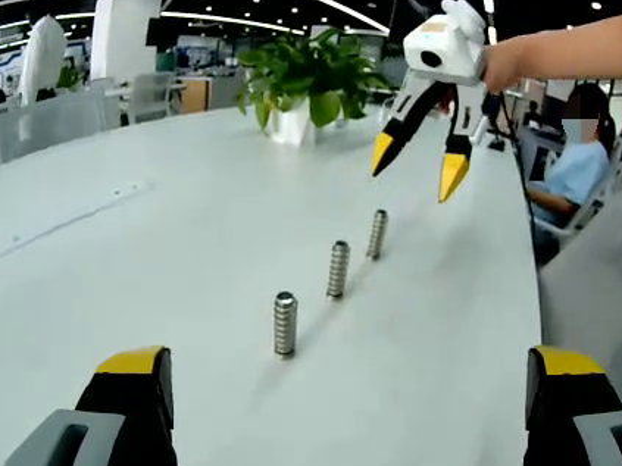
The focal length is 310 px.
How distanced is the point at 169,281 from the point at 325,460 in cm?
21.4

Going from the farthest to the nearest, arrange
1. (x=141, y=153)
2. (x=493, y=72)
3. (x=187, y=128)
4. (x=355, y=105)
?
(x=187, y=128)
(x=355, y=105)
(x=141, y=153)
(x=493, y=72)

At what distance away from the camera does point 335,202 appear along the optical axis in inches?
18.55

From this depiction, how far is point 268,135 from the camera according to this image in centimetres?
78.1

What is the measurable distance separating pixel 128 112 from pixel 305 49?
273.8cm

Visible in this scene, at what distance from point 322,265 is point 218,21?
6861mm

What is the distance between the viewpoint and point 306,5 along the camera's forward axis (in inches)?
199.64

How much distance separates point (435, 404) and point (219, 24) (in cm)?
701.2

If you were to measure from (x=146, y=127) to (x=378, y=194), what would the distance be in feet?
2.643

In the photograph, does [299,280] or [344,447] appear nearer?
[344,447]

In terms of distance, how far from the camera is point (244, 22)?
5275 millimetres

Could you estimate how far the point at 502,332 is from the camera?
24.2cm

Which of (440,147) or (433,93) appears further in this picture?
(440,147)

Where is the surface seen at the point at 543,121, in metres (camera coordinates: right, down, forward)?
(2.721, -1.311, 2.743)

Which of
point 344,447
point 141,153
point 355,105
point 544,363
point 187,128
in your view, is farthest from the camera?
point 187,128

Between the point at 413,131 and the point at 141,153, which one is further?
the point at 141,153

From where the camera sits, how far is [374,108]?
1.690 m

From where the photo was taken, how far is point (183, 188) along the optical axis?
47.0 cm

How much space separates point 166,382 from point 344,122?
1.037 metres

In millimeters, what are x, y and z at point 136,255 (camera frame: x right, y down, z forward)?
(-197, 26, 309)

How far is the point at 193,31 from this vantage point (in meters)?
5.157

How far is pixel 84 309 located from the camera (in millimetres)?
227

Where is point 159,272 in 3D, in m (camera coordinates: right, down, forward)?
(-0.155, 0.041, 0.290)
